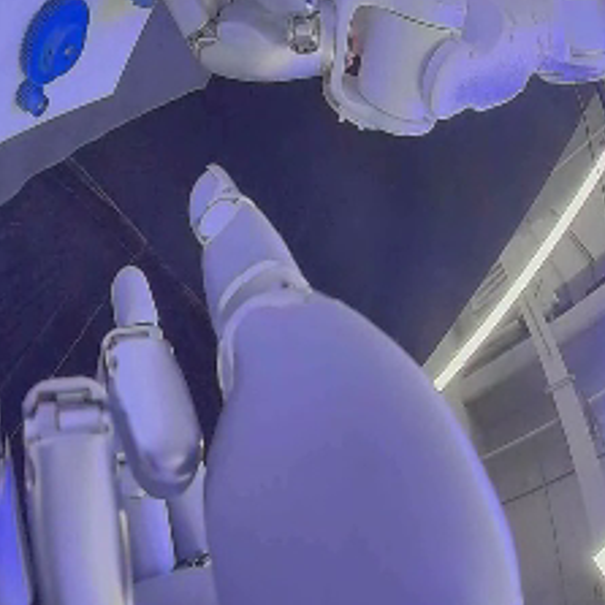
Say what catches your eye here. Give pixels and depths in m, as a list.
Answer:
- knob [52, 36]: 0.188 m

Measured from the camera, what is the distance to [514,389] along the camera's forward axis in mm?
2804

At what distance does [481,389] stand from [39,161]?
323.6 centimetres

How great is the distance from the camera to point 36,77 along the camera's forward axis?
197 millimetres

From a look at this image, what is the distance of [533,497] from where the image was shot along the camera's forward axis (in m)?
2.485

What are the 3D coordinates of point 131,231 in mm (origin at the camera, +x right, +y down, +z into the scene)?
(-422, -149, 844)

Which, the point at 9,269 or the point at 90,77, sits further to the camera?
the point at 9,269

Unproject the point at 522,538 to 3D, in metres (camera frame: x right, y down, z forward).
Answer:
(1.758, 1.381, 2.355)

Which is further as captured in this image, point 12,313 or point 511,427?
point 511,427

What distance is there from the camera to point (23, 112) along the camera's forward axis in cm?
22.6

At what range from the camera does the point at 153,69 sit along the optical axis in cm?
43.6

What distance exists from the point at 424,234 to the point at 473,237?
0.218m

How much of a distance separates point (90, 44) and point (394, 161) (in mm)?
973

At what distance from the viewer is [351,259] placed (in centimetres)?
115.5

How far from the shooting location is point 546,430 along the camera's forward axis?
100.76 inches

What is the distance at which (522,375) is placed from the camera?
2.794 m

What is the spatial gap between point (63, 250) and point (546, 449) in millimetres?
3251

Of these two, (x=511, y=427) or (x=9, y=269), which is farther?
(x=511, y=427)
